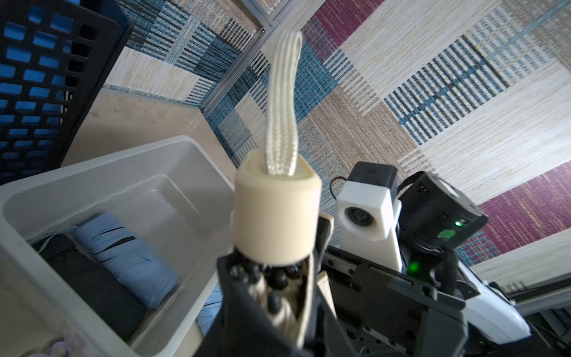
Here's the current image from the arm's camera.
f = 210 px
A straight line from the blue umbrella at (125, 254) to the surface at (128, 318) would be eight centimetres long.
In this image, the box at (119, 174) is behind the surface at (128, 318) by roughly four centimetres.
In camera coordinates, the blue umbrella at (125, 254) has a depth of thirty centimetres.
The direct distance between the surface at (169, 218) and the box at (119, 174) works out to fifteen centimetres.
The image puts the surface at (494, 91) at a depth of fifty centimetres.
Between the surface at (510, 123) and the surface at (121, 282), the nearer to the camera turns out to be the surface at (121, 282).
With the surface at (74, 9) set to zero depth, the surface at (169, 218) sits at twenty-six centimetres.
